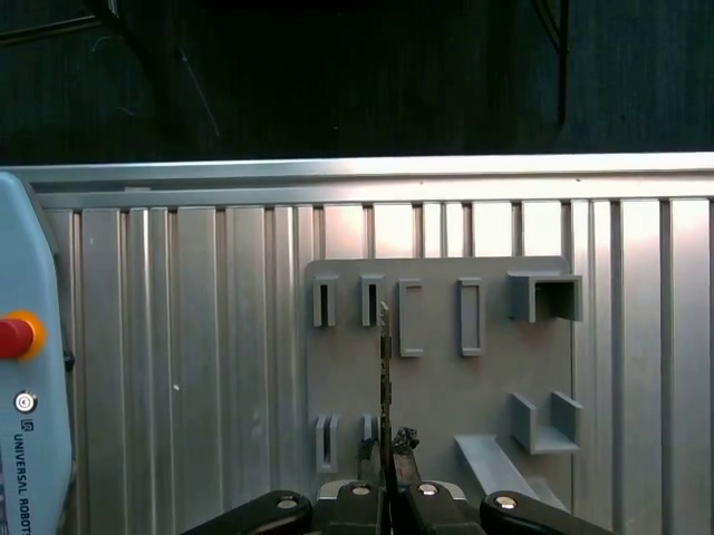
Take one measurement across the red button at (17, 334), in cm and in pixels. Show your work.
Actual size ≈ 2.7 cm
Endpoints: (17, 319), (17, 358)
Size in the image = 358 - 319 = 39 px
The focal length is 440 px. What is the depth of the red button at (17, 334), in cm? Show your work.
Depth = focal length × actual size / size in the image = 440 × 2.7 / 39 = 30.5 cm
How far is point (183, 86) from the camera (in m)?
1.182
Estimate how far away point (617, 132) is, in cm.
117.2
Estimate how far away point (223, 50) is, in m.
1.181
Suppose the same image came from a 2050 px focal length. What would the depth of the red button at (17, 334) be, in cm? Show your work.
Depth = focal length × actual size / size in the image = 2050 × 2.7 / 39 = 141.9 cm
